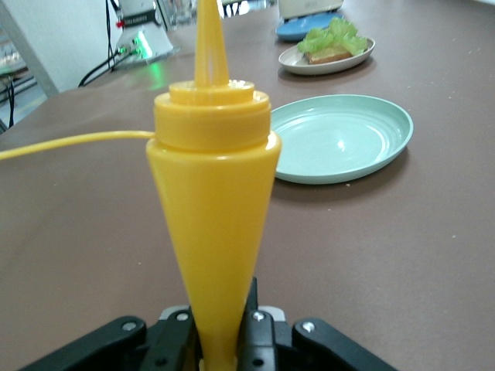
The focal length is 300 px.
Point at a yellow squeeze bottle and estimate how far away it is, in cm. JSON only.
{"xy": [213, 151], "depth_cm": 7.5}
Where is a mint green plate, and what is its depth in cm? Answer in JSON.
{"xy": [339, 138], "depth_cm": 37.7}
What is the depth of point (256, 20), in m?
1.30
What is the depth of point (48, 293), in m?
0.28
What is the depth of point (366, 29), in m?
0.79
